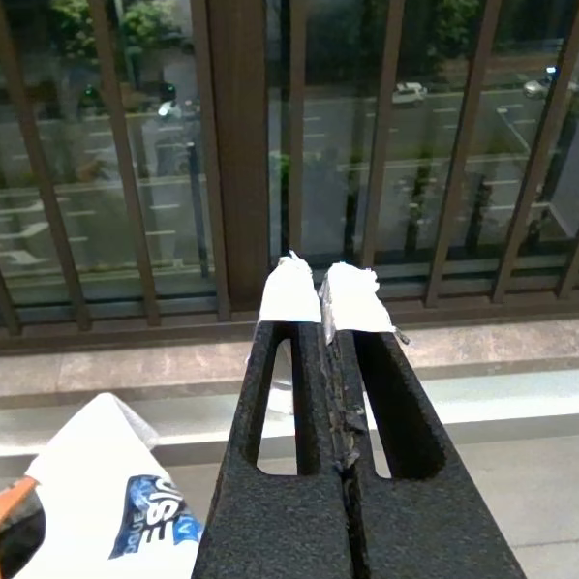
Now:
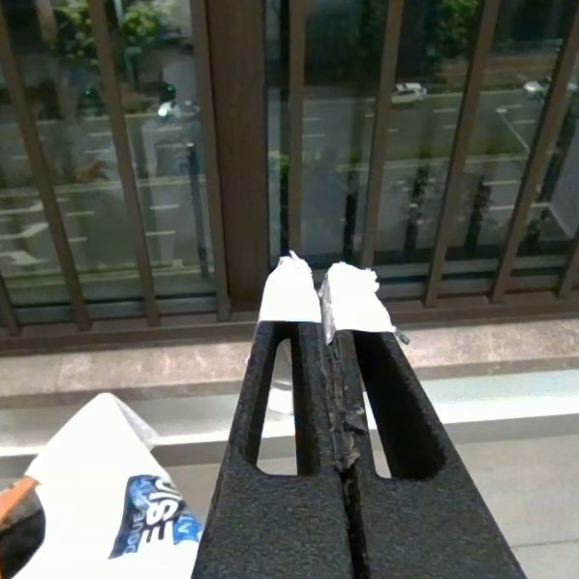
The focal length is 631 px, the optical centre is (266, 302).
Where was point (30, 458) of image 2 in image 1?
[30, 458]
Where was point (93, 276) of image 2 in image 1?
[93, 275]
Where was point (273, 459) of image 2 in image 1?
[273, 459]
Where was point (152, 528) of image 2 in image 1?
[152, 528]
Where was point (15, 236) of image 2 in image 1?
[15, 236]
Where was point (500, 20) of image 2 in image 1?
[501, 20]
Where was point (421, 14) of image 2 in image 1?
[422, 13]
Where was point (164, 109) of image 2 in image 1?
[164, 109]
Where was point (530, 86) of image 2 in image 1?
[530, 86]
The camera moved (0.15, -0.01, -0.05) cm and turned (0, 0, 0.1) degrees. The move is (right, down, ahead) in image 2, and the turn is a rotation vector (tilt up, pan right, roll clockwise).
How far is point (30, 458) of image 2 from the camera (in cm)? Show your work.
Match in image 1: (30, 458)
Lens distortion: small
Without the rotation = (30, 458) rotated by (0, 0, -0.1) degrees = (30, 458)
Parallax in x = 30 - 30 = 0 px, too small to triangulate
Estimated depth ≈ 123.8 cm
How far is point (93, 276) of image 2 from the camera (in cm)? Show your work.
Match in image 1: (93, 275)
Lens distortion: small
Without the rotation = (93, 275) rotated by (0, 0, -0.1) degrees = (93, 275)
Parallax in y = 275 - 276 = -1 px, too small to triangulate
Estimated depth ≈ 111.0 cm
